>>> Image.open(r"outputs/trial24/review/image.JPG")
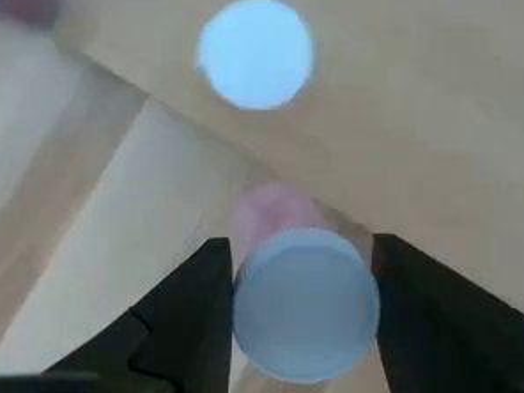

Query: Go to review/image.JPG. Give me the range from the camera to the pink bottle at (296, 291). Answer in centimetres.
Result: 9.9 cm.
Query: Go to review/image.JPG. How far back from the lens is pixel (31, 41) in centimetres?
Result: 22.6 cm.
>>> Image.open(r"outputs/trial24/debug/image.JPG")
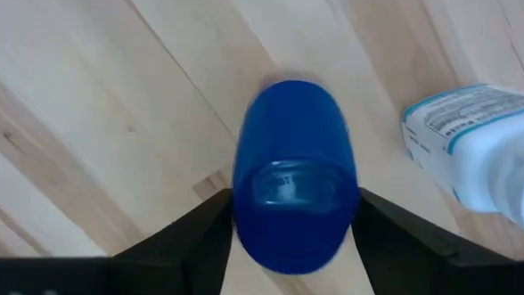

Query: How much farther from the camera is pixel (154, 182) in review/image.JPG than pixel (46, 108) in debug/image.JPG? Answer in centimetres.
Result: 6.1 cm.
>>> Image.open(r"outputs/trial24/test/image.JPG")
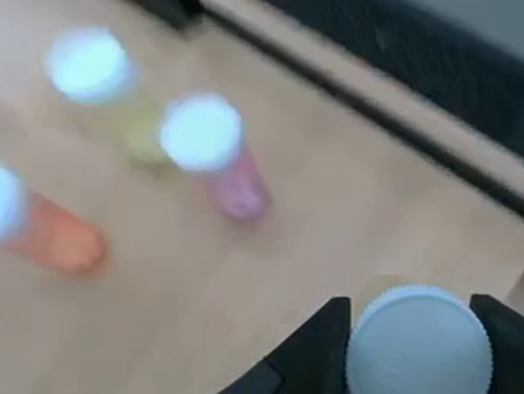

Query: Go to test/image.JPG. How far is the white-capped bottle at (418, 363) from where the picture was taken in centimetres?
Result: 8.2 cm.
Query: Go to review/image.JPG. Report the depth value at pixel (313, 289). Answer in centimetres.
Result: 9.9 cm.
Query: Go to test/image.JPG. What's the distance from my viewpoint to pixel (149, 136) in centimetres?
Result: 24.6 cm.
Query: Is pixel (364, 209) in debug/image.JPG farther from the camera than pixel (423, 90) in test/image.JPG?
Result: No.
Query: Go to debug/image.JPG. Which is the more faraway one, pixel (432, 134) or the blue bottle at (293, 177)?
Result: Pixel (432, 134).
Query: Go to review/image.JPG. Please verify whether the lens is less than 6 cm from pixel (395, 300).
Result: No.
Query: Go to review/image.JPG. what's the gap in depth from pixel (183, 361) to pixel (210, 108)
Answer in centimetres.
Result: 12.7 cm.
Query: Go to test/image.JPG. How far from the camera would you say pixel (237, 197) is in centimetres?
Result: 20.6 cm.
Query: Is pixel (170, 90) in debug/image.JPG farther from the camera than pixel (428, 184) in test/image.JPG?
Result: No.
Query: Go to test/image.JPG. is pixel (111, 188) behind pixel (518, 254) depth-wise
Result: Yes.
